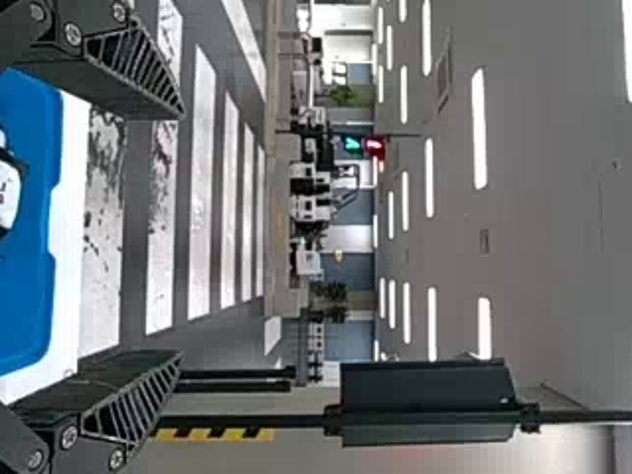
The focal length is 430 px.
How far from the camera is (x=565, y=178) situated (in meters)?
2.701

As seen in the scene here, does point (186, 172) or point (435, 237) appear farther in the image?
point (435, 237)

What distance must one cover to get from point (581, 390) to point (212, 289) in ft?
9.608

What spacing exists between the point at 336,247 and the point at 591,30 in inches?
340.97

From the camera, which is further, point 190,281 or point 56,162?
point 190,281

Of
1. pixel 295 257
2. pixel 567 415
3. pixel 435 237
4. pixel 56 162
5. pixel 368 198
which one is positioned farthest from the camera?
pixel 368 198

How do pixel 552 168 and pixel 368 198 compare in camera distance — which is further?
pixel 368 198

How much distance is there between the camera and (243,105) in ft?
16.894

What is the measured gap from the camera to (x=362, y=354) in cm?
1042.0

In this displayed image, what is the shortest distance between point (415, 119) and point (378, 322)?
17.062ft

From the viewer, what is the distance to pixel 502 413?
1572 mm

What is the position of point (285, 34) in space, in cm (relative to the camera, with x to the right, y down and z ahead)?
(-49.5, -332.0, 698.7)

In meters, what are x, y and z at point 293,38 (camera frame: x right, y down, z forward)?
(-0.372, -3.315, 7.111)

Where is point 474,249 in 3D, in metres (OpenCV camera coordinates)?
(1.685, 0.136, 4.441)

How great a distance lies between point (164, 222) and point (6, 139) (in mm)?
2430

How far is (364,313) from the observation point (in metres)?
10.596

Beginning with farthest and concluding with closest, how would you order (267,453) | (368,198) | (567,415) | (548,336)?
(368,198)
(548,336)
(267,453)
(567,415)

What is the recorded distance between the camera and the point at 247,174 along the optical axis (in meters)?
5.317

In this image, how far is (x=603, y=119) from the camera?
7.562 ft

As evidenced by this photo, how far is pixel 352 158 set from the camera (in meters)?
10.162

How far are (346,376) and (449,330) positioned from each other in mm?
4074

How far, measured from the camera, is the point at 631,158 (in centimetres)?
209.0

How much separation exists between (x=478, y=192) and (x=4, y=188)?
4.359m
